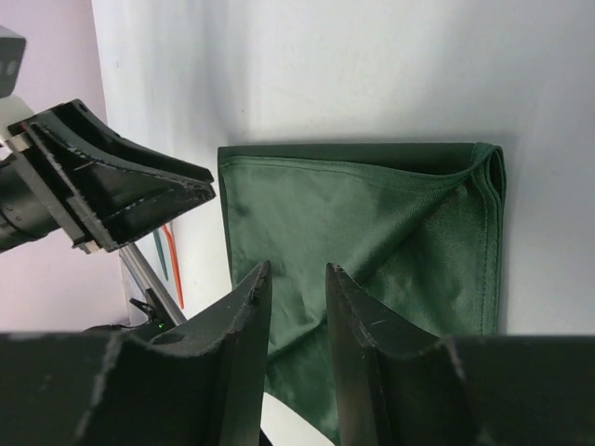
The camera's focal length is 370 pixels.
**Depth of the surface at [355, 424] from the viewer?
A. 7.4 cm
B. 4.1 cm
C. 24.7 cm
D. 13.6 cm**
A.

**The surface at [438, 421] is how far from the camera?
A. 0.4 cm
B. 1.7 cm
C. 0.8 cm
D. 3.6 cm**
D.

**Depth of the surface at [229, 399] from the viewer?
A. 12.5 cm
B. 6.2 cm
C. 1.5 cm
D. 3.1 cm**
B.

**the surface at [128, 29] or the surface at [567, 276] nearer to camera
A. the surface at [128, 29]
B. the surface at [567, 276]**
B.

